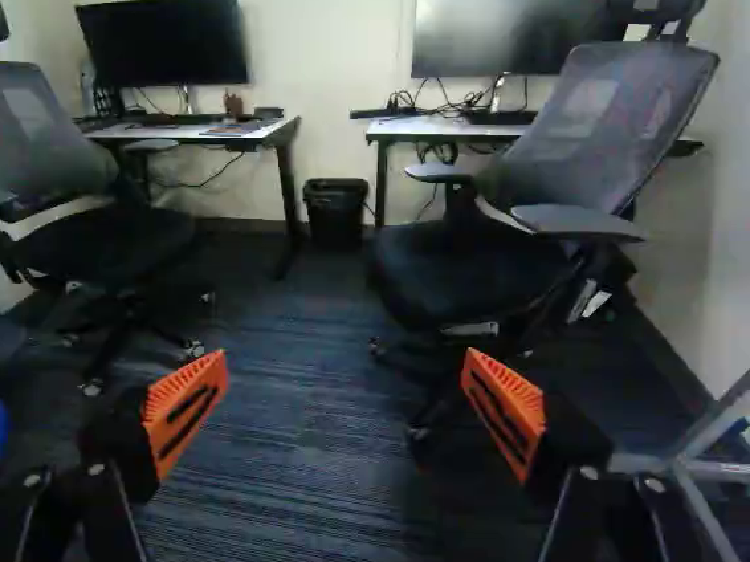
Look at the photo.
Query: Planning a pinch grasp on the waste bin: how wide is it (m)? Roughly is fine.
Result: 0.3
Query: Give me the depth of the waste bin. Report lengths in m. Roughly is fine.
Result: 1.8
